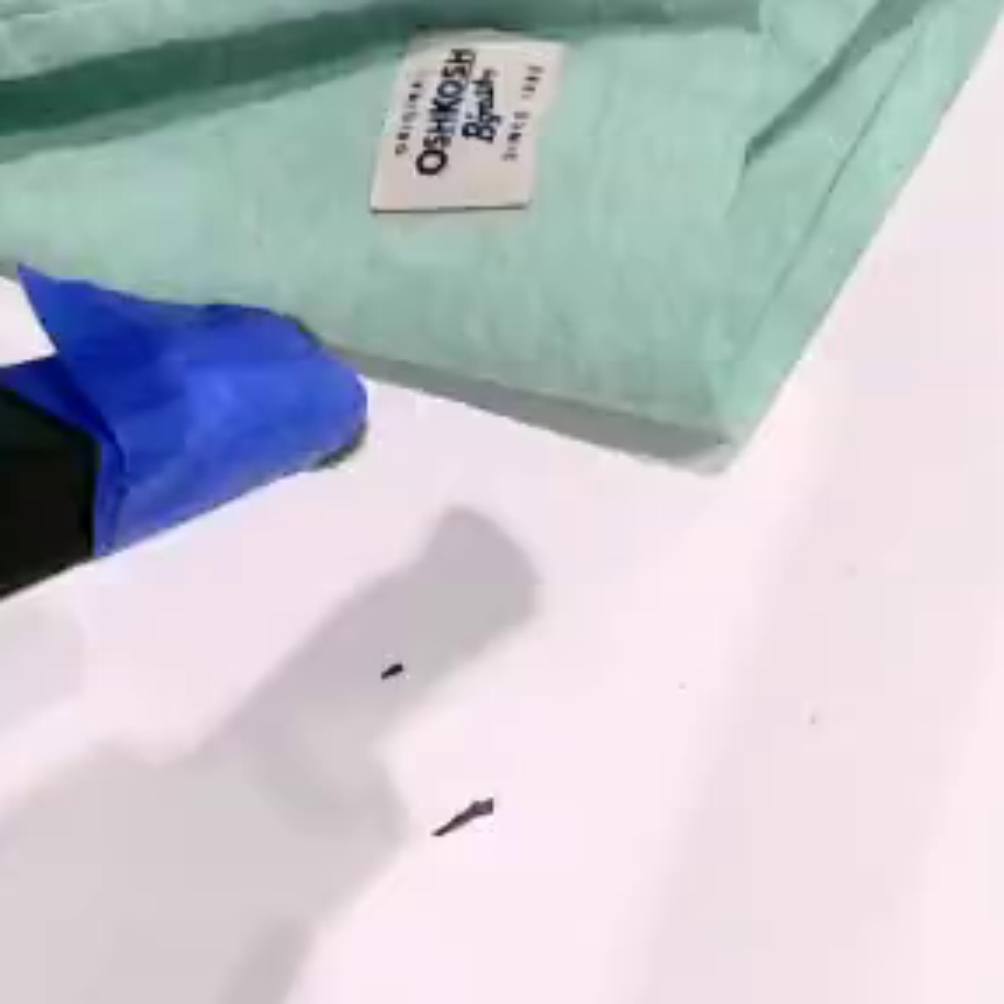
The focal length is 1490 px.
| the fabric distance from viewpoint | 16.5 cm |
| width (the tag) | 1.8 cm |
| Distance (the fabric at (760,19), the tag at (467,134)) | 3.5 cm |
